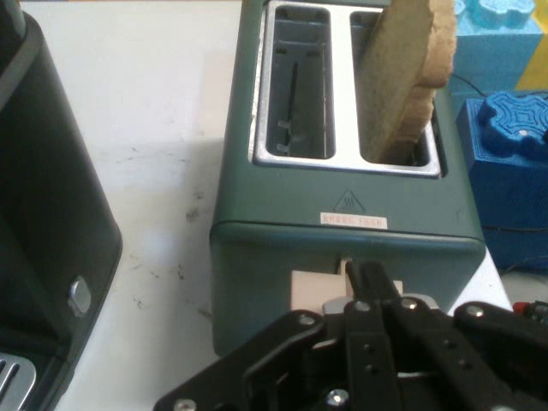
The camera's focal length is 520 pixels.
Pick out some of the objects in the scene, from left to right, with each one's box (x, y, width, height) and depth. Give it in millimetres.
1. black coffee machine: [0, 0, 122, 411]; 305 mm
2. green toaster: [210, 0, 275, 354]; 244 mm
3. bread slice: [355, 0, 101, 164]; 273 mm
4. blue plastic block: [450, 4, 93, 88]; 1116 mm
5. blue plastic block: [457, 93, 91, 175]; 843 mm

